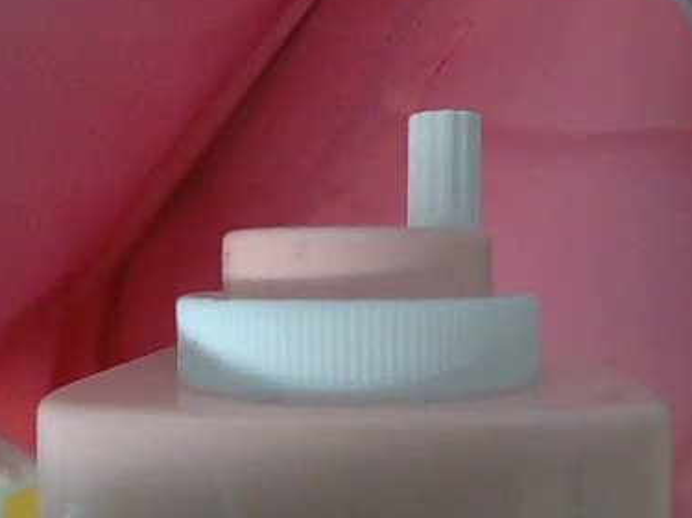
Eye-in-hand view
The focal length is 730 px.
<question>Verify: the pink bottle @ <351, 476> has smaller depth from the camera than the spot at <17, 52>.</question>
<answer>yes</answer>
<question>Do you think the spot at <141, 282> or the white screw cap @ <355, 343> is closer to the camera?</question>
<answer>the white screw cap @ <355, 343></answer>
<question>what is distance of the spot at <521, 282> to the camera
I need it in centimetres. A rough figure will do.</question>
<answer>27 centimetres</answer>
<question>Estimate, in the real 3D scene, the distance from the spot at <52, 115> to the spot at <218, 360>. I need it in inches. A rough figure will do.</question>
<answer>8 inches</answer>
